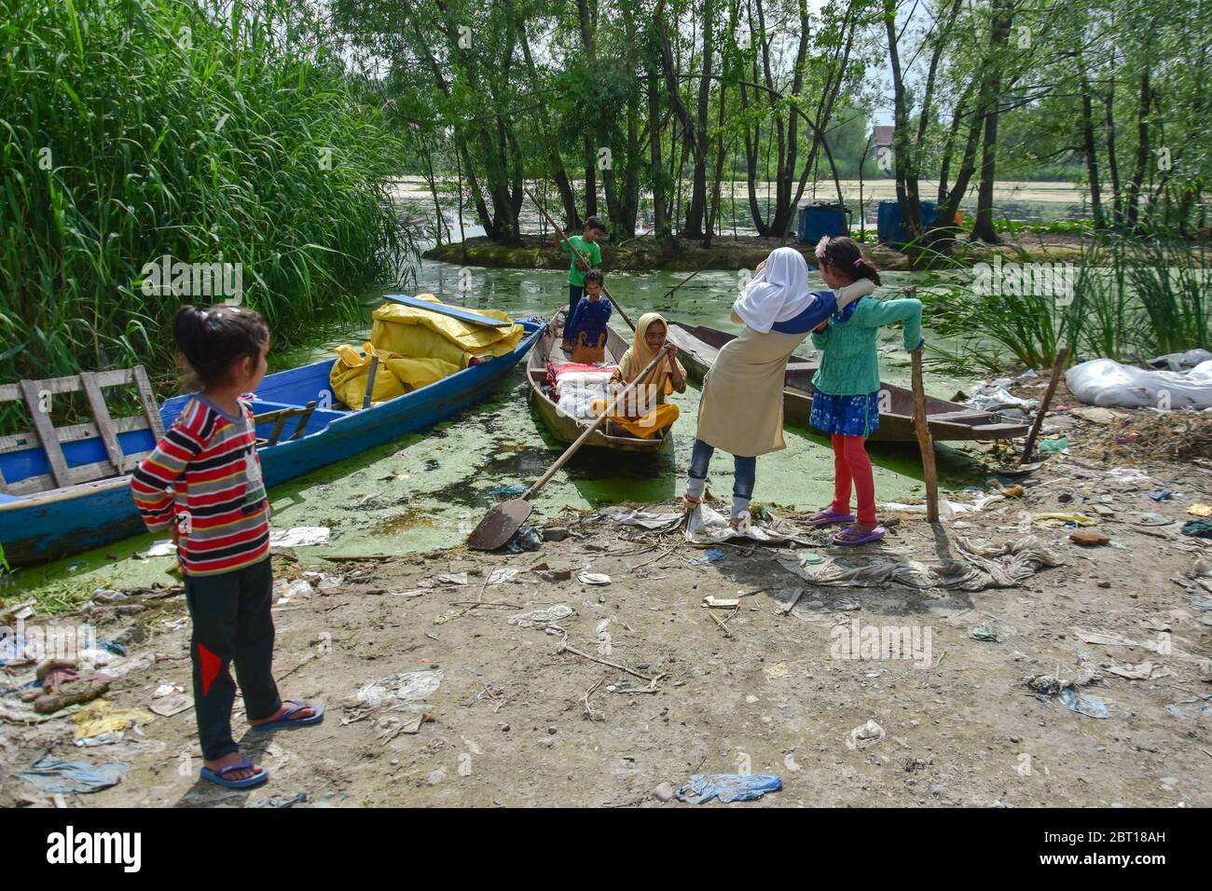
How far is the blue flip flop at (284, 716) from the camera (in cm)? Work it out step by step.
Endpoints: (251, 722), (324, 715)
True span ≈ 25.0 cm
Span in the image = √((324 - 251)² + (722 - 715)²) = 73 px
Focal length ≈ 880 px
Depth = focal length × true span / span in the image = 880 × 25.0 / 73 = 301.4 cm
